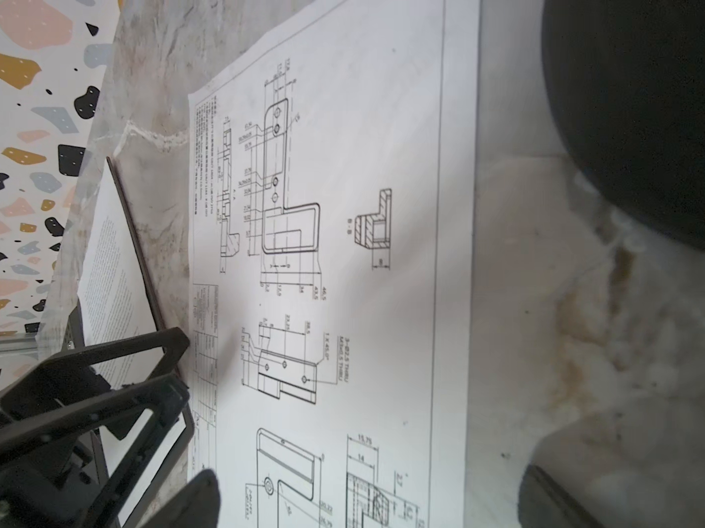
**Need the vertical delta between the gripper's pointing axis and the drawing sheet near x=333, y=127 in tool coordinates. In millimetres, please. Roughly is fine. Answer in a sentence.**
To bring the jaws onto the drawing sheet near x=333, y=127 vertically in the wrist view, the gripper should travel 83 millimetres up.

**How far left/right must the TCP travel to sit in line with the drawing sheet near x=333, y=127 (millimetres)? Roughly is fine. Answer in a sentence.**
The lateral shift required before the jaws line up with the drawing sheet near x=333, y=127 is 14 millimetres to the left.

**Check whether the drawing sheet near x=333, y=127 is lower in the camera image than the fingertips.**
No.

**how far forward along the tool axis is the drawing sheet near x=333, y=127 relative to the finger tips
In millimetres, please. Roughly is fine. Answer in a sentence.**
The gripper's remaining advance to be level with the drawing sheet near x=333, y=127 is 98 millimetres.

